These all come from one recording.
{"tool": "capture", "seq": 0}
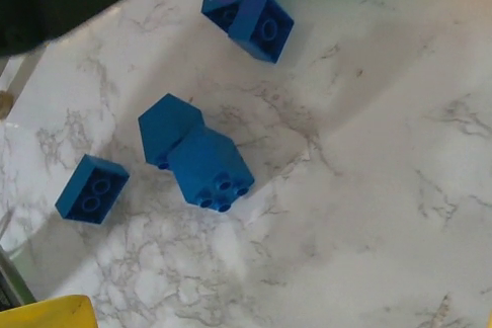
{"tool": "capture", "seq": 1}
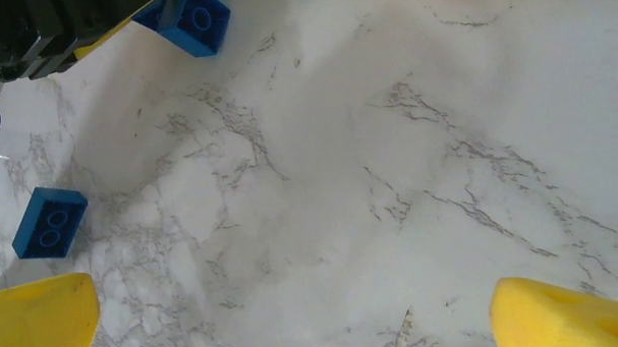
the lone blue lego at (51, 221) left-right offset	Left by 176 mm
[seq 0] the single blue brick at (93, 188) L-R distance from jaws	Left by 150 mm
